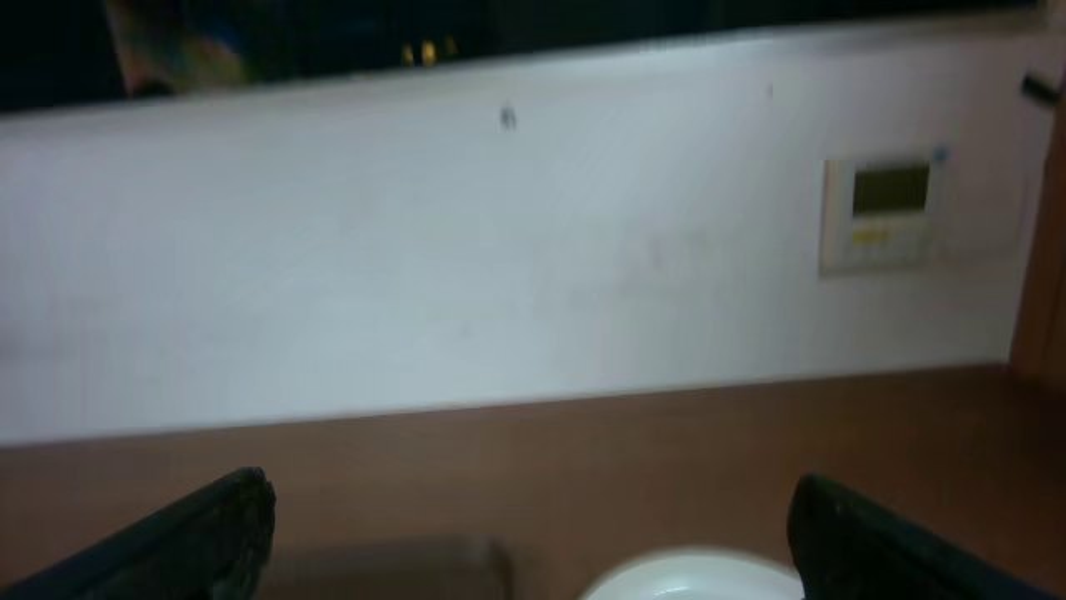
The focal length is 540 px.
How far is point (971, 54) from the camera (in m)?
0.563
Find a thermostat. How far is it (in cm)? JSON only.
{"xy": [891, 207], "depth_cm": 60.7}
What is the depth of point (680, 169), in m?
0.602
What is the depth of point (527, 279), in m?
0.640
